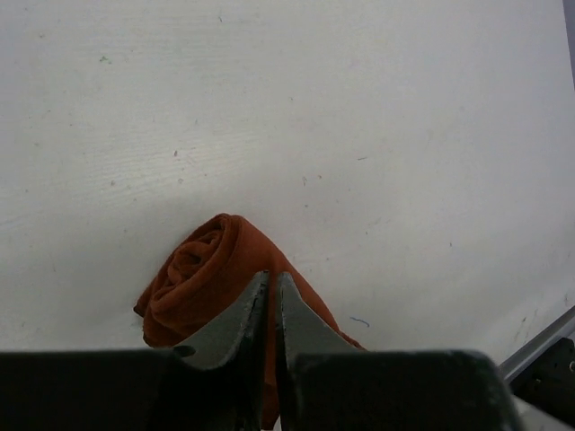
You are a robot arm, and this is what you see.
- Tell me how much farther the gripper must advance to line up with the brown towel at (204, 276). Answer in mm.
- about 29 mm
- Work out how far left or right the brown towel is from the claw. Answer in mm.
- 43 mm to the left
